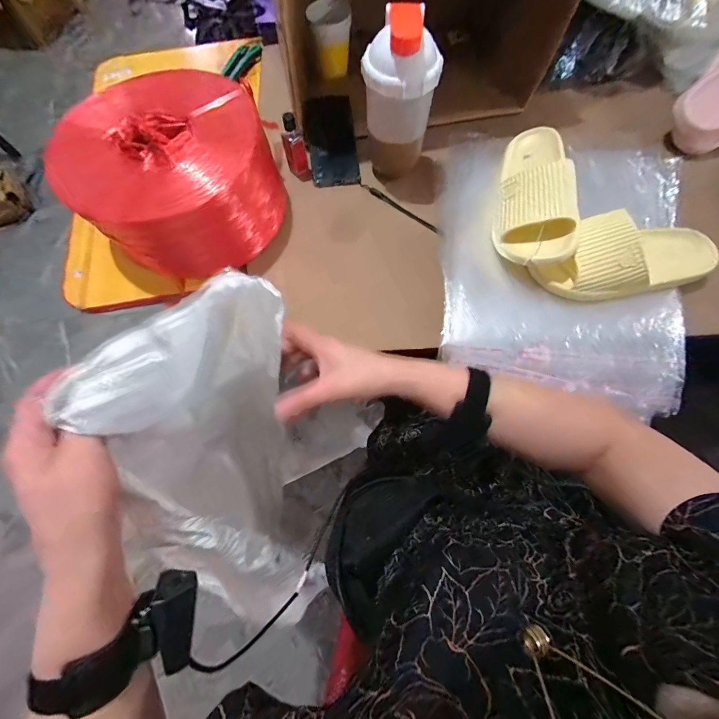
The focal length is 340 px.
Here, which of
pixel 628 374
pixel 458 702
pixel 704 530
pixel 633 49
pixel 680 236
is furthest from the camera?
pixel 633 49

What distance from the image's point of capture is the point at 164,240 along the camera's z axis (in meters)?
0.465

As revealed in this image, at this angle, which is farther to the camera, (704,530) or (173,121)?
(173,121)

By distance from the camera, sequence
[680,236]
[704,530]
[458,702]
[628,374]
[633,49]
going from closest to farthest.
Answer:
[458,702] → [704,530] → [628,374] → [680,236] → [633,49]

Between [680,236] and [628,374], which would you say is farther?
[680,236]

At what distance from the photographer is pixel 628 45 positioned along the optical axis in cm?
62.9

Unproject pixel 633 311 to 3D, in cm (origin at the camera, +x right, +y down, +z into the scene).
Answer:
(36.6, -6.4, 45.8)

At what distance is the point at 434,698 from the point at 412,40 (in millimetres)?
564

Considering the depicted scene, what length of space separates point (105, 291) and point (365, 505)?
1.608 ft

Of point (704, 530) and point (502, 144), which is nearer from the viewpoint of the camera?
point (704, 530)

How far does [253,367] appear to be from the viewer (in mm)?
316

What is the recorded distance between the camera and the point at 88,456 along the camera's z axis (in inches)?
9.56

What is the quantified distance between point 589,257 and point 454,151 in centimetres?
27.2

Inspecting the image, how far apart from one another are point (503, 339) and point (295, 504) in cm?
77.4

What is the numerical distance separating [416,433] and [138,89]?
0.638 meters

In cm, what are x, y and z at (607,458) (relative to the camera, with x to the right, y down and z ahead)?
(21.2, 8.4, 29.3)

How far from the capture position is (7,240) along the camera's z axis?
1.426 m

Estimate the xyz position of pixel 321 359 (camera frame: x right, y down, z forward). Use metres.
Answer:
(-0.038, 0.000, 0.343)

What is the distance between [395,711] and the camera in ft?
0.538

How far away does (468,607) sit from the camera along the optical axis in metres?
0.200

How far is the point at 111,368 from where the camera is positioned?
230mm

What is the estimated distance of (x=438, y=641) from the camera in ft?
0.616

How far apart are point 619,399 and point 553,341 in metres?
0.113
